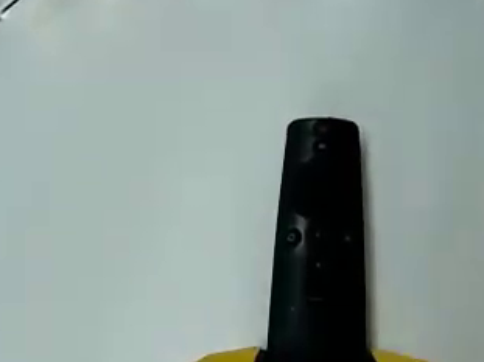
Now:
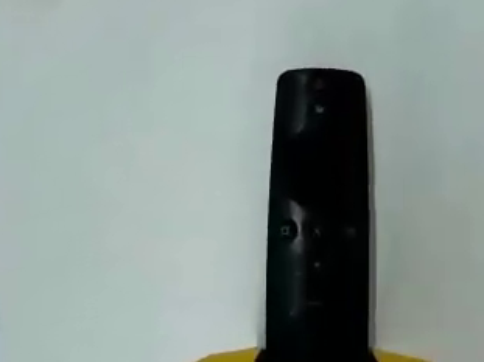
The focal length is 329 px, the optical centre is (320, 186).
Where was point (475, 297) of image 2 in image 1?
[56, 206]
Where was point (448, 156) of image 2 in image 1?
[91, 126]
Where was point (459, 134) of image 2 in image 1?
[104, 116]
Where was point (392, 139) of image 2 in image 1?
[76, 116]
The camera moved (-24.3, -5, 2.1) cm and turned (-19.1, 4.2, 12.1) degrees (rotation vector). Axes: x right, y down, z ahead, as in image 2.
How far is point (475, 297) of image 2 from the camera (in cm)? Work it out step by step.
In image 1: (56, 206)
Lens distortion: too large to triangulate
Depth: about 12.5 cm
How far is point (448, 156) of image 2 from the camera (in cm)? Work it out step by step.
In image 1: (91, 126)
Lens distortion: too large to triangulate
Depth: about 13.7 cm
